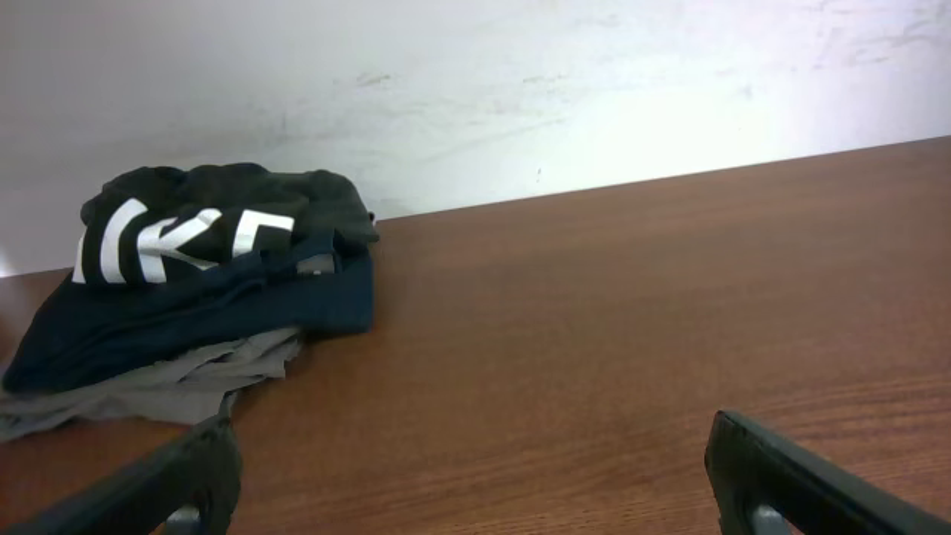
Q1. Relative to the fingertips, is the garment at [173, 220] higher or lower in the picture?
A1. higher

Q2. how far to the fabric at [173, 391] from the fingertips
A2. approximately 32.8 cm

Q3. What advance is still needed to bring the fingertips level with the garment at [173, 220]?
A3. approximately 28.7 cm

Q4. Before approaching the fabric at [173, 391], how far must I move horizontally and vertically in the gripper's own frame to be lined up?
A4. 21.5 cm to the left, 15.5 cm down

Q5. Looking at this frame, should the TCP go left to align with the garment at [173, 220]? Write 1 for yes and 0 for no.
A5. 1

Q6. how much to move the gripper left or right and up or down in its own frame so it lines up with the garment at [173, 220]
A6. 24.1 cm to the left, 6.1 cm down

